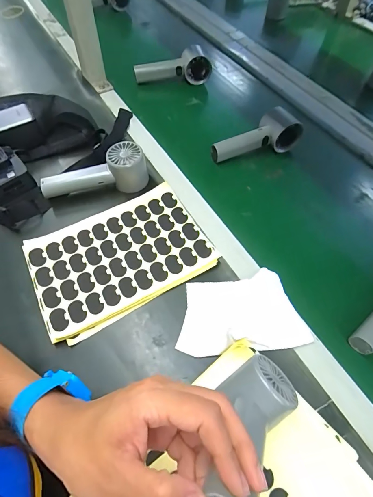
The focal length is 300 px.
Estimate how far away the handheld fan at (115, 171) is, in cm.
45.0
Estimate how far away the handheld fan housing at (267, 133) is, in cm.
49.8
